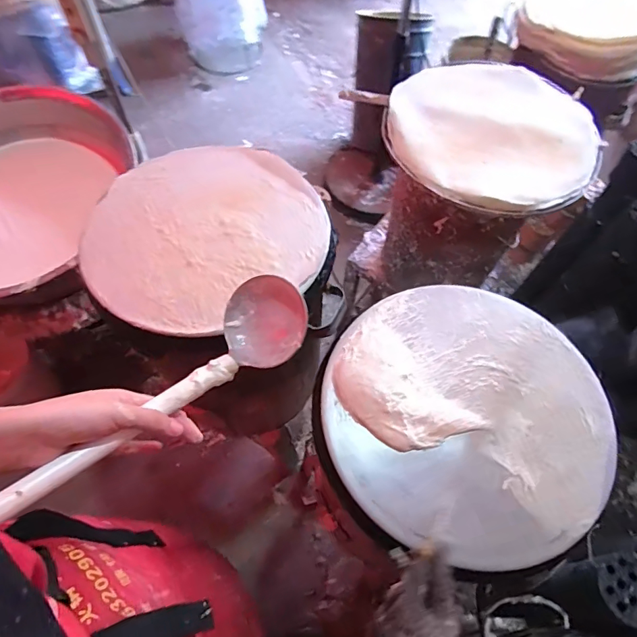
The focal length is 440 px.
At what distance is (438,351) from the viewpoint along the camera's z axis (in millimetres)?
601

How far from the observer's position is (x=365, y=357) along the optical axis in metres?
0.571

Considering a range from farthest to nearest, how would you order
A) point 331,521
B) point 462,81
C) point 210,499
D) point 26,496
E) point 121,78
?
point 121,78 → point 210,499 → point 462,81 → point 331,521 → point 26,496

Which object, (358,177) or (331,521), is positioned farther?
(358,177)

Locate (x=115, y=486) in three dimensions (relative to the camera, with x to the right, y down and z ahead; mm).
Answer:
(-588, 489, 1242)

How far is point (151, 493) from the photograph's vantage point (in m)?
1.244

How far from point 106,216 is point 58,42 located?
57.27 inches

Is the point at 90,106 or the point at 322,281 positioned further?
the point at 90,106

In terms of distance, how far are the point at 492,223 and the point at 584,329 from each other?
0.960 feet

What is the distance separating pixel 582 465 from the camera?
0.527 m

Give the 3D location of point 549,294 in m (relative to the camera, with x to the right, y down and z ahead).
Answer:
(0.694, -0.067, 1.307)

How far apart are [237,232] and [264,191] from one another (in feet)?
0.367

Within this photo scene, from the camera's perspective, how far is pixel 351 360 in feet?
1.885

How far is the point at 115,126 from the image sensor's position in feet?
3.405

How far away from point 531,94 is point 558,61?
1.706 ft

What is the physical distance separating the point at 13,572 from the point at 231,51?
2395mm

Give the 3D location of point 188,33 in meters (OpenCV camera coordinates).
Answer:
(-0.571, -1.248, 2.035)

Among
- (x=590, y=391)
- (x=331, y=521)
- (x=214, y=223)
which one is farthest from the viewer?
(x=331, y=521)

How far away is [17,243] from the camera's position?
1.056 meters

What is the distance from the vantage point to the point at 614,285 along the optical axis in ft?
3.731

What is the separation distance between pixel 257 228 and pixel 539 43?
1.112m

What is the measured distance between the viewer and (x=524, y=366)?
59.5 cm

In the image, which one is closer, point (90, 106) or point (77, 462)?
point (77, 462)
